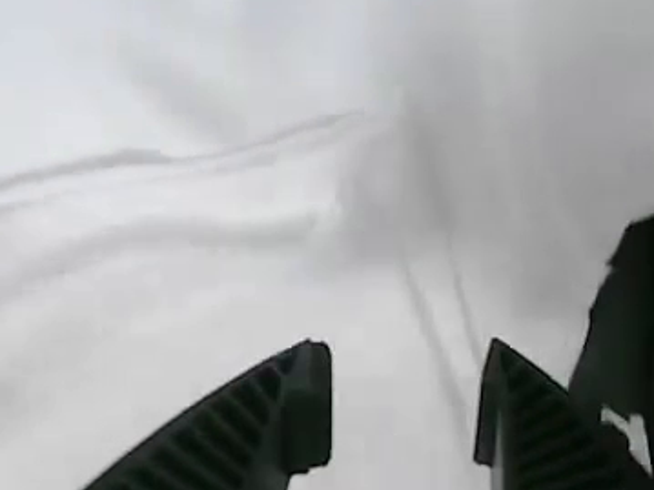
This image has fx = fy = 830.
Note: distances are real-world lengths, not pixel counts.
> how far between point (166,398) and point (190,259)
Around 3.1 centimeters
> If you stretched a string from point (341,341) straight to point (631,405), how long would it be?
Around 5.7 centimeters
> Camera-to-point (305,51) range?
Around 14.9 centimeters
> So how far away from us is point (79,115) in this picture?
Around 15.5 centimeters
